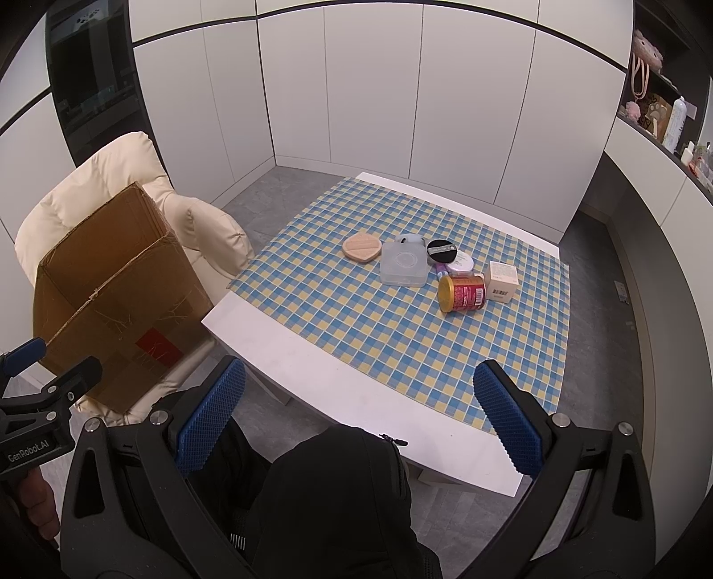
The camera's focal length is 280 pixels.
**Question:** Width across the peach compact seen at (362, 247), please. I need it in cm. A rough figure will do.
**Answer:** 7 cm.

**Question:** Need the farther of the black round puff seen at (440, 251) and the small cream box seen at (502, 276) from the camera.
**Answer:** The black round puff.

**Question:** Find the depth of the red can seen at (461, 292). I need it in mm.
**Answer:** 381 mm.

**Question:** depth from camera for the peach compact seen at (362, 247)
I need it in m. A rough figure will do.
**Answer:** 0.48 m.

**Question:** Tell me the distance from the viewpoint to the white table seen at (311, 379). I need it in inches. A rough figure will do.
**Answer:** 14 in.

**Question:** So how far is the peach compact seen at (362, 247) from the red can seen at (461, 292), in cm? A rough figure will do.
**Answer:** 19 cm.

